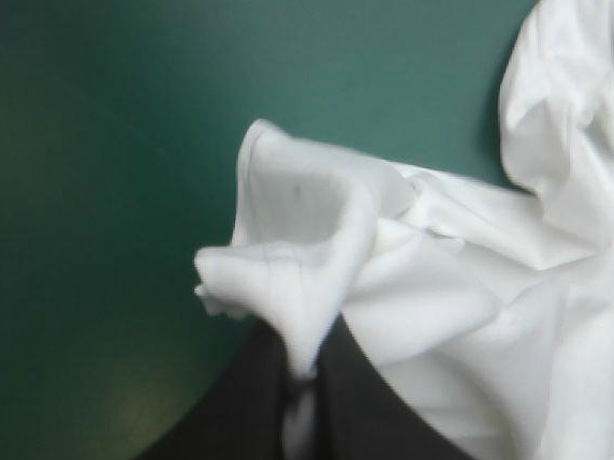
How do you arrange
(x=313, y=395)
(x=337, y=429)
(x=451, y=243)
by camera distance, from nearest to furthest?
1. (x=337, y=429)
2. (x=313, y=395)
3. (x=451, y=243)

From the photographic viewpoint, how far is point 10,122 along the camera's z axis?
1.058 feet

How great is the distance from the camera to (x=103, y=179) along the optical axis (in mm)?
321

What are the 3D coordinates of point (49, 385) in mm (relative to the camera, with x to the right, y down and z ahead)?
(-153, 92, 320)

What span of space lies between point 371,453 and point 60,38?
33.1 centimetres

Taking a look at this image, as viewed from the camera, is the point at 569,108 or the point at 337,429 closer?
the point at 337,429

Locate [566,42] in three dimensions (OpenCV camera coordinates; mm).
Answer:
(143, -104, 295)

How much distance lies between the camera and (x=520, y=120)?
28.8cm

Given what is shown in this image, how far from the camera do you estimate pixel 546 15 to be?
0.30 meters

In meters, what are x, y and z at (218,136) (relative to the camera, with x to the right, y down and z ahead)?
(-0.053, -0.057, 0.318)

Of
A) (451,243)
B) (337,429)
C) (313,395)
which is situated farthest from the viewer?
(451,243)

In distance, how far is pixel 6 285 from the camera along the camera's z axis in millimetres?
323

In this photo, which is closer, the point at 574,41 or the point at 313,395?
the point at 313,395

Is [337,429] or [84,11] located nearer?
[337,429]

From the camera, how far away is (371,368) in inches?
3.58

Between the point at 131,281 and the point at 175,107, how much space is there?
0.356 ft

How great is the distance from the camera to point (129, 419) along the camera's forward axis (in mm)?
318

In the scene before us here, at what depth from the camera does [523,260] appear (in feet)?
0.93

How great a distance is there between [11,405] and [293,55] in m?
0.27

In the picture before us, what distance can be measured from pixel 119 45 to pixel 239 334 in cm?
18.9

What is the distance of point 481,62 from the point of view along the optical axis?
31.0 cm

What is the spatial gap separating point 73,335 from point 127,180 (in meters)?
0.10

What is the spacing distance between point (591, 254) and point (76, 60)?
0.31m
